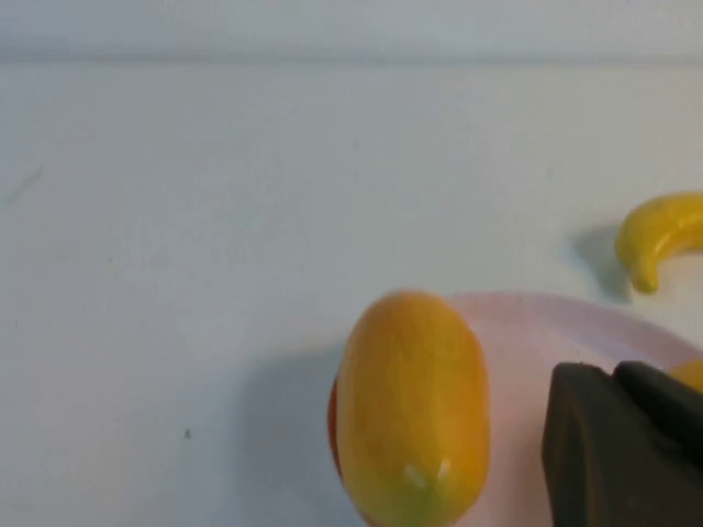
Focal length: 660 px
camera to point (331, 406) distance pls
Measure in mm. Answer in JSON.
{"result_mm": 282}

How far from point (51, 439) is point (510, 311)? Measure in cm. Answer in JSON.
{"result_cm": 22.1}

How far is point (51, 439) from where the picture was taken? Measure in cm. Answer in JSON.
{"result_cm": 28.0}

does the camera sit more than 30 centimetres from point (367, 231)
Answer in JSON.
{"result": true}

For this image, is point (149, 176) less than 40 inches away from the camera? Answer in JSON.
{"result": true}

